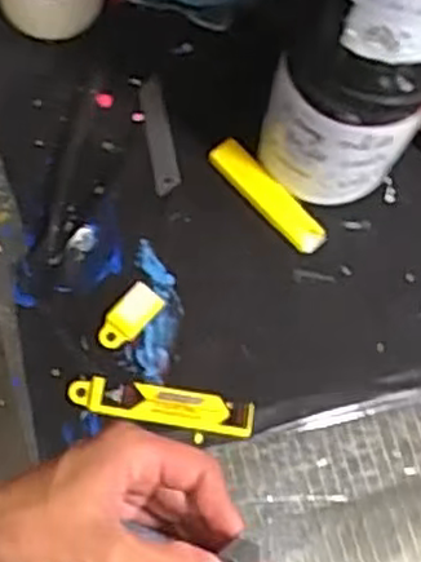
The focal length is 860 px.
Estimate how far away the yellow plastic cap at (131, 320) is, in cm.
62.5
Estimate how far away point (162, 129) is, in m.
0.66
